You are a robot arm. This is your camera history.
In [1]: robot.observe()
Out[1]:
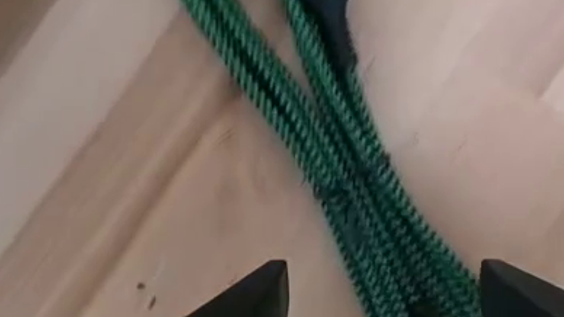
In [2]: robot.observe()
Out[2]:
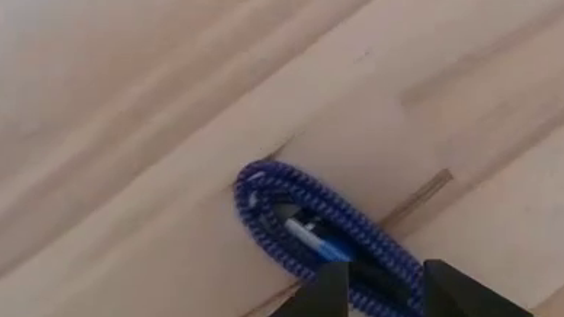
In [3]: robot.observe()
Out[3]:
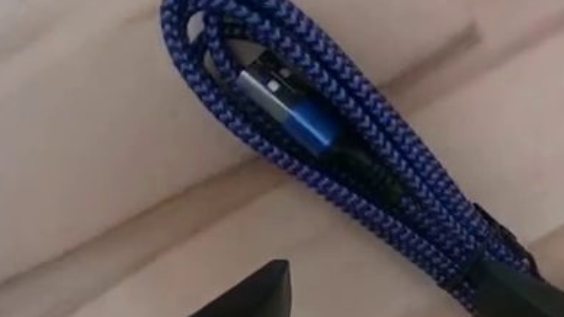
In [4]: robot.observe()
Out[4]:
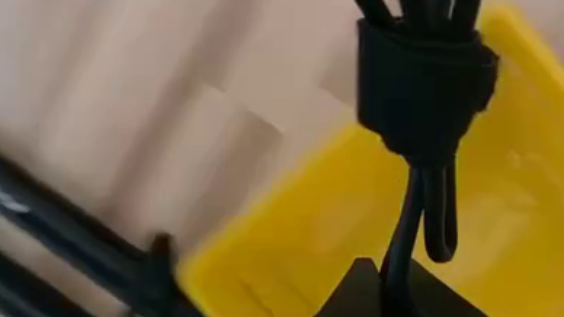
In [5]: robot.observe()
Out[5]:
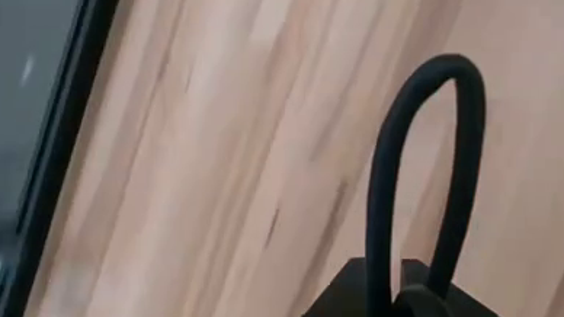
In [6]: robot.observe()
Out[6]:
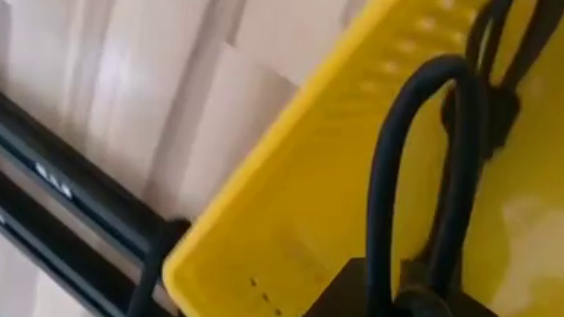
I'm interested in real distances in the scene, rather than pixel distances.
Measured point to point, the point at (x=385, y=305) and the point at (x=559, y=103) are 100 millimeters apart.
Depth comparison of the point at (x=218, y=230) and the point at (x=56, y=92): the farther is the point at (x=56, y=92).
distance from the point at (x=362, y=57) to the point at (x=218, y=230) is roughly 67 millimeters
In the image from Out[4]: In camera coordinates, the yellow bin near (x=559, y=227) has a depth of 199 millimeters.
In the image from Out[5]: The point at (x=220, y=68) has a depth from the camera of 369 millimeters.
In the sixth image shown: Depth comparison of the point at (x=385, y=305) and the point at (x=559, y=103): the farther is the point at (x=559, y=103).
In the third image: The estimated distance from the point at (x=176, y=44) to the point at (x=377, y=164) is 46 millimeters.
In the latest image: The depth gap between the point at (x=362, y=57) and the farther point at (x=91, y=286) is 160 millimeters.
